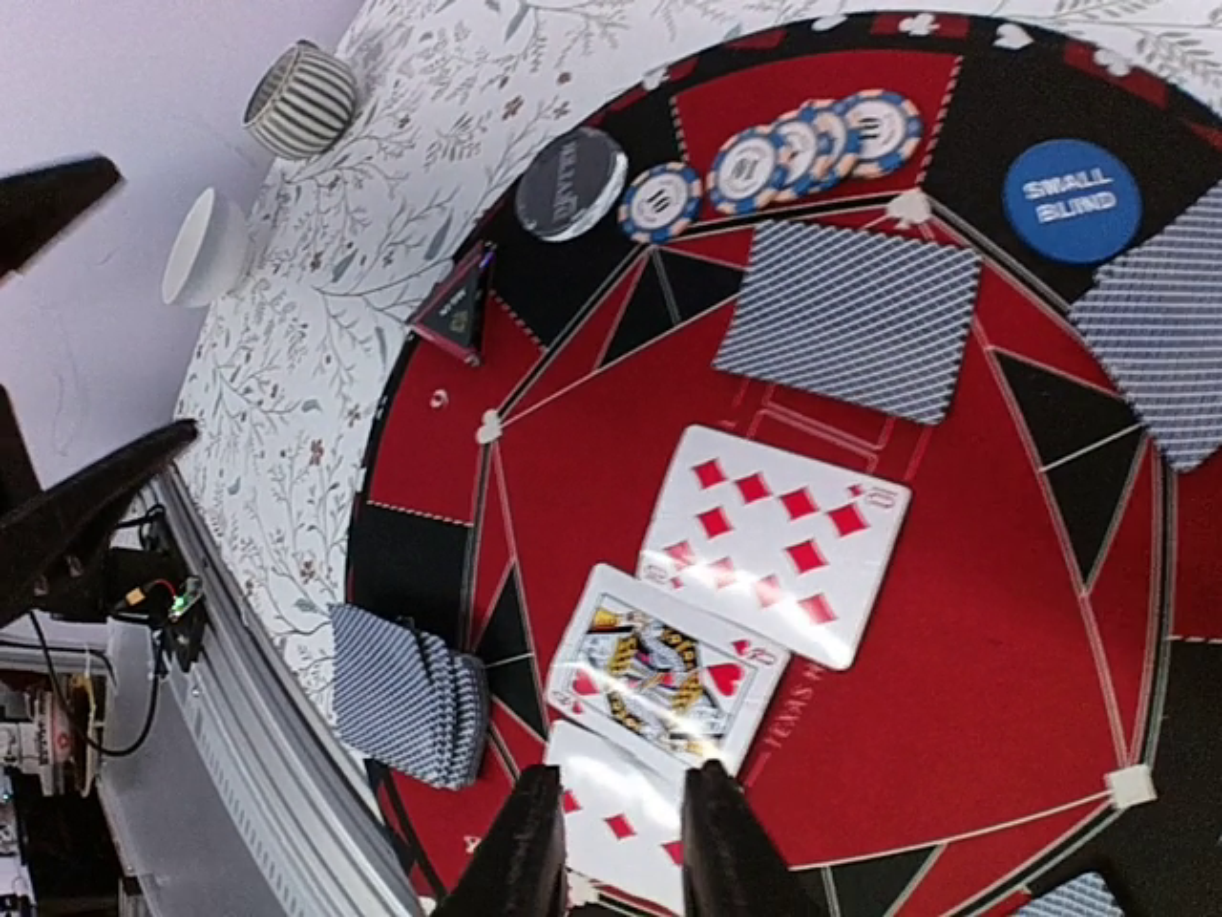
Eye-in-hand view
Q: If the ratio of the length of the blue disc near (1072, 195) to the length of the bowl near (210, 256) were reported as less than 1, would that be an error?
A. yes B. no
A: B
Q: After spinning the image a half circle, would the bowl near (210, 256) lie left or right of centre?
A. right B. left
A: A
Q: Placing a thin print of this photo face down on a lightbox and looking down through the paper, which side would the blue disc appear on: right or left?
A. left B. right
A: A
Q: If this photo were rotated 90 degrees counterclockwise, would the blue disc be above or below the card near (766, 535)?
A. below B. above
A: B
Q: Mirror this picture across its horizontal midline: is the bowl near (210, 256) now right or left of centre?
A. left B. right
A: A
Q: Suppose you set the blue disc and the bowl near (210, 256) one over the other. Which one could fully conceal the other beneath it, the bowl near (210, 256) or the blue disc?
A. the bowl B. the blue disc
A: A
